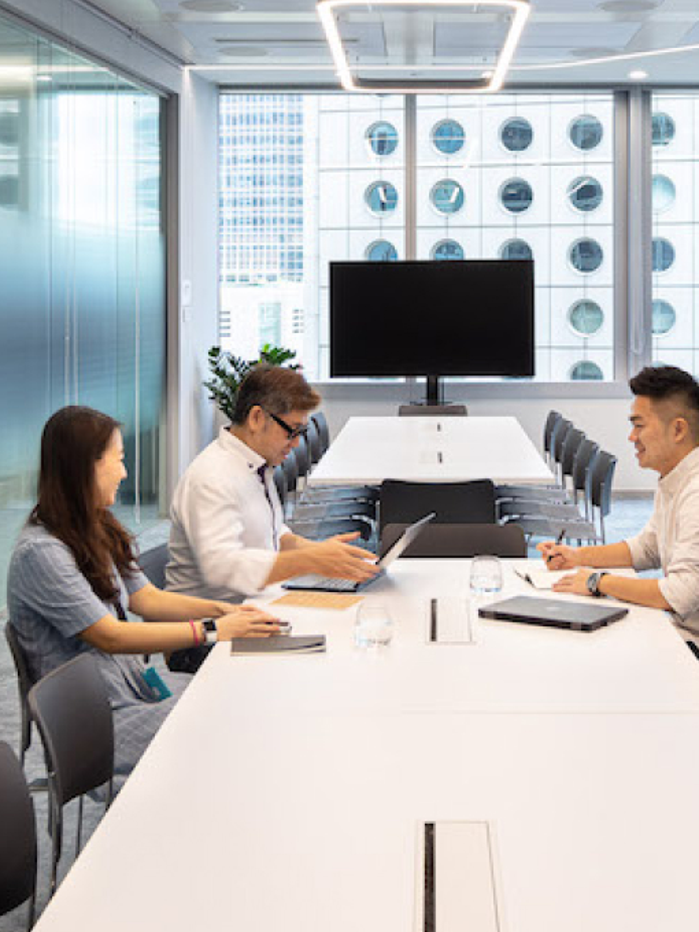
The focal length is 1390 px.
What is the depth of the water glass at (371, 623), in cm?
320.3
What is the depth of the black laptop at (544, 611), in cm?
349.8
